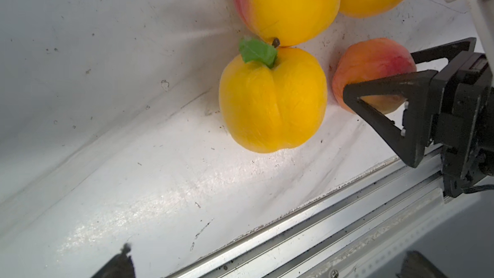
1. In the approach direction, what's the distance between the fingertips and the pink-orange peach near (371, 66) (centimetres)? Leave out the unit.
15.6
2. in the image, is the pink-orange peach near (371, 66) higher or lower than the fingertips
higher
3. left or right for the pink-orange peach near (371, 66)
right
